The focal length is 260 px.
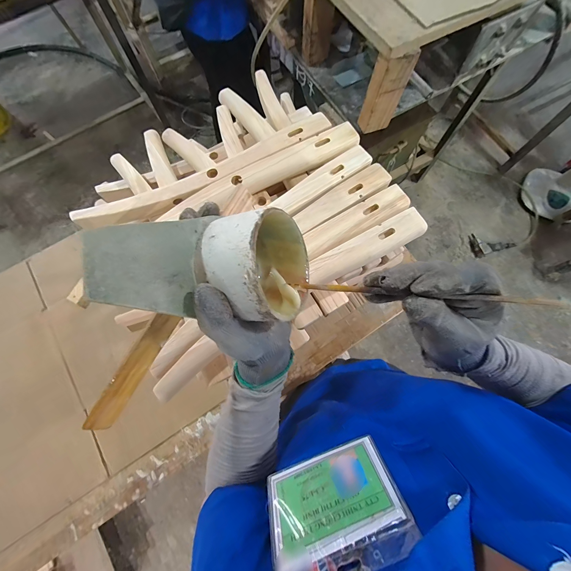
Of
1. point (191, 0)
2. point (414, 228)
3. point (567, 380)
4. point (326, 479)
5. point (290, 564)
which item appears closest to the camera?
point (290, 564)

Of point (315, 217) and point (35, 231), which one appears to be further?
point (35, 231)

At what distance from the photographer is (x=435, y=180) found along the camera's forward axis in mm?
1648

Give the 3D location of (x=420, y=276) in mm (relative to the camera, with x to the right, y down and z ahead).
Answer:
(97, -7, 185)

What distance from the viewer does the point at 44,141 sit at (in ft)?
6.211

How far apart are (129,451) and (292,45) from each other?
1.173 metres

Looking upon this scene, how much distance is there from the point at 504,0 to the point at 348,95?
35.5cm

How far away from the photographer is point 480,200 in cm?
161.6

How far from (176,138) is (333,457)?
0.562 m

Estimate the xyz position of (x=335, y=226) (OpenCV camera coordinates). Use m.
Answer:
(0.077, -0.090, 0.394)

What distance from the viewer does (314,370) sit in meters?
0.555

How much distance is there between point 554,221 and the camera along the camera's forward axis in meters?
1.600

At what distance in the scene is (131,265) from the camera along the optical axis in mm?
135

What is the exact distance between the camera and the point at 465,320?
0.645ft

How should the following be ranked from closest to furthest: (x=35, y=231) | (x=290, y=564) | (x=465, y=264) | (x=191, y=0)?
1. (x=290, y=564)
2. (x=191, y=0)
3. (x=465, y=264)
4. (x=35, y=231)

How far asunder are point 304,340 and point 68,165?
2295 mm

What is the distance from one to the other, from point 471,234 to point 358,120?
124.8cm

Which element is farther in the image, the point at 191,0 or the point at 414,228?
the point at 191,0

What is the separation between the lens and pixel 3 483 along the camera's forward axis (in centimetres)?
51.7

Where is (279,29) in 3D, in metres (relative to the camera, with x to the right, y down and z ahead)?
(-0.019, -0.795, 0.796)

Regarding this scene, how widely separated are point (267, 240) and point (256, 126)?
38.6 centimetres

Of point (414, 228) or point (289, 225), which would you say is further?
point (414, 228)

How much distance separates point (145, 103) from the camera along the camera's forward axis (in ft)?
6.228
